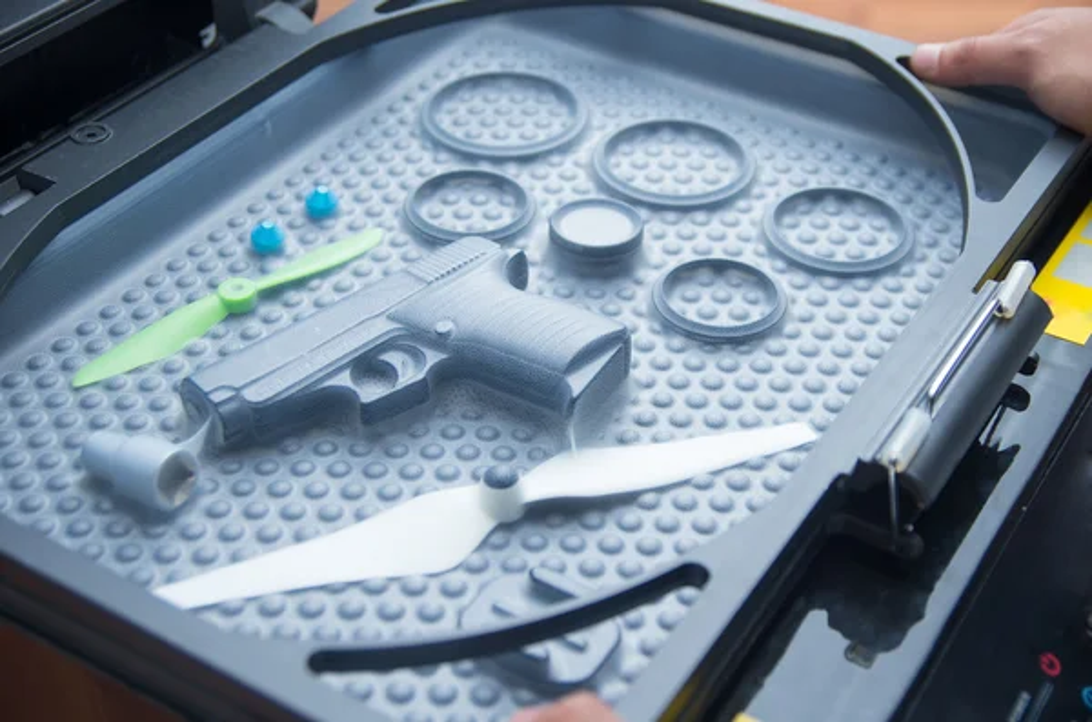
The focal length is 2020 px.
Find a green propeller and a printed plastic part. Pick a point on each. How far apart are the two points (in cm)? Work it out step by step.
Green propeller: at (215, 310), depth ≈ 77.0 cm
Printed plastic part: at (474, 517), depth ≈ 68.8 cm
Offset in the image plane ≈ 12.5 cm
Depth offset = 77.0 − 68.8 = 8.2 cm
Distance = √(offset in the image plane² + depth offset²) = √(12.5² + 8.2²) = 14.9 cm
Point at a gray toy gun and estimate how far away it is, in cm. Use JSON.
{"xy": [414, 348], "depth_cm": 73.4}
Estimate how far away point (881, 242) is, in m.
0.81
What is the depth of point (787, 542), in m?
0.65
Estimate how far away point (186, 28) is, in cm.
86.5
